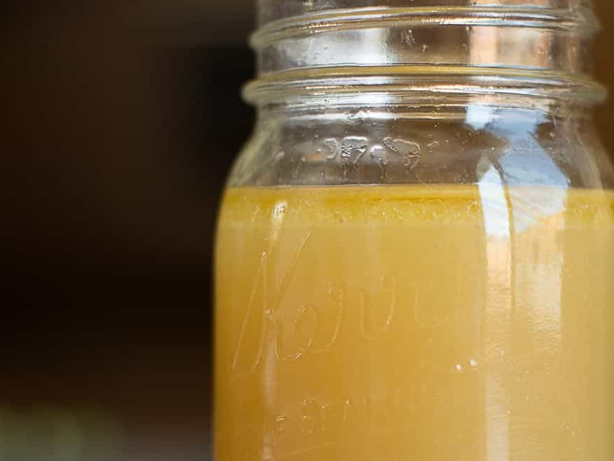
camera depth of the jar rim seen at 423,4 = 16 in
